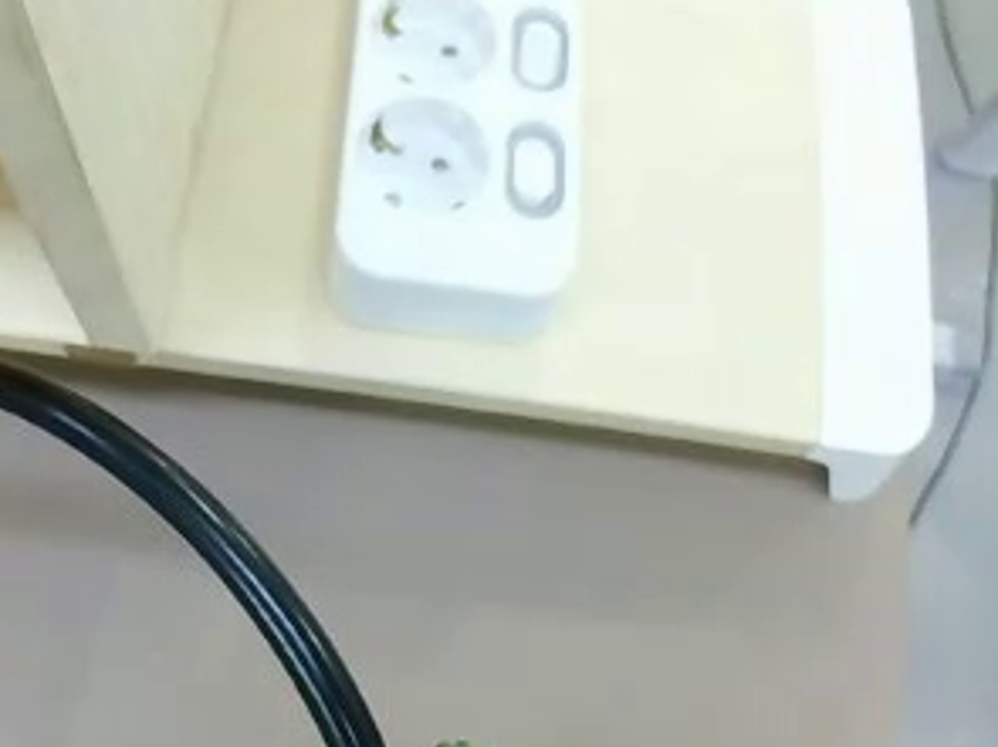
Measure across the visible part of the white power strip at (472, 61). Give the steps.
Physical size: about 6.8 cm
Edge pixels: (354, 51), (580, 71)
Size in pixels = sqrt((580 - 354)^2 + (71 - 51)^2) = 227 px
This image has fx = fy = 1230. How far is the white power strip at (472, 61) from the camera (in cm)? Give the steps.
Distance = focal length * physical size / size in pixels = 1230 * 6.8 / 227 = 36.8 cm
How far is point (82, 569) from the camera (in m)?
0.401
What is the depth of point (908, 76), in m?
0.402
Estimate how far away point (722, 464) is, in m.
0.418
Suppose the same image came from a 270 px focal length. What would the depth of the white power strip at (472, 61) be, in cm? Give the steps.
Distance = focal length * physical size / size in pixels = 270 * 6.8 / 227 = 8.1 cm
